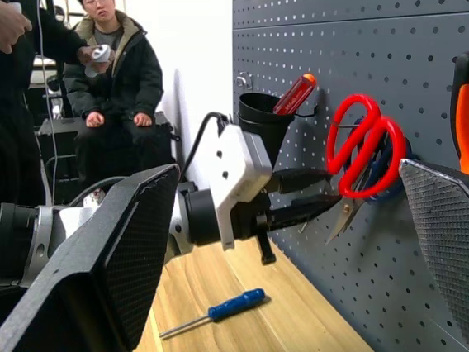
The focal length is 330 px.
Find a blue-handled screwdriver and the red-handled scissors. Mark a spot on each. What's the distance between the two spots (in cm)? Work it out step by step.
Blue-handled screwdriver: at (252, 297), depth ≈ 47.5 cm
Red-handled scissors: at (371, 130), depth ≈ 29.1 cm
Difference across the image ≈ 25.9 cm
Depth difference = 47.5 − 29.1 = 18.4 cm
Straight-line distance = √(difference across the image² + depth difference²) = √(25.9² + 18.4²) = 31.8 cm
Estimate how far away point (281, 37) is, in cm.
52.1
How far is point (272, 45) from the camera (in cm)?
55.9
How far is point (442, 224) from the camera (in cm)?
8.2
